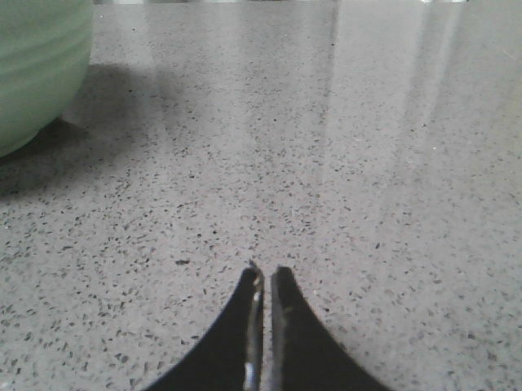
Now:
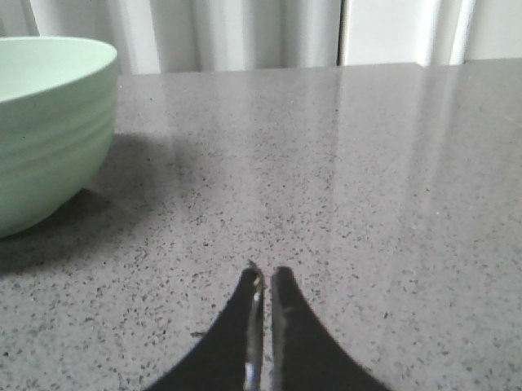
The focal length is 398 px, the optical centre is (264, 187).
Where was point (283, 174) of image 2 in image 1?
[274, 108]
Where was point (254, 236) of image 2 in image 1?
[242, 169]
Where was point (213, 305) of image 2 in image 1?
[199, 235]
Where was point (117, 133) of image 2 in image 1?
[97, 64]
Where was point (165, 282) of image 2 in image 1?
[148, 212]
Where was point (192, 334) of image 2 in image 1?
[176, 262]
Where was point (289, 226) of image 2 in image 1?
[279, 159]
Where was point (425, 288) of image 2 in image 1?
[419, 221]
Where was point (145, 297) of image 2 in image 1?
[127, 227]
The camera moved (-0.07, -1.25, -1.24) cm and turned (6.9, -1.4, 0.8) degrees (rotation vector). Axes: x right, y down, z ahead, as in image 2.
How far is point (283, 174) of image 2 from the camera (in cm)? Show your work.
Same point in image 1: (274, 108)
Lens distortion: small
With the camera's turn undone = (274, 108) rotated by (-6.9, 1.4, -0.8) degrees = (283, 157)
Parallax in y = 157 − 174 = -17 px
Pixels from centre = 157 − 187 = -30 px
Depth = (focal length × move down − pixels from centre × move ahead) ÷ parallax = (398 × (-1.25) − (-30) × (-1.24)) ÷ (-17) = (-497.5 − 37.2) ÷ (-17) = -534.7 ÷ (-17) = 31.5 cm
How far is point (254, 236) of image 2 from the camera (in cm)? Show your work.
Same point in image 1: (242, 169)
Lens distortion: small
With the camera's turn undone = (242, 169) rotated by (-6.9, 1.4, -0.8) degrees = (252, 217)
Parallax in y = 217 − 236 = -19 px
Pixels from centre = 217 − 187 = 30 px
Depth = (focal length × move down − pixels from centre × move ahead) ÷ parallax = (398 × (-1.25) − 30 × (-1.24)) ÷ (-19) = (-497.5 − (-37.2)) ÷ (-19) = -460.3 ÷ (-19) = 24.2 cm
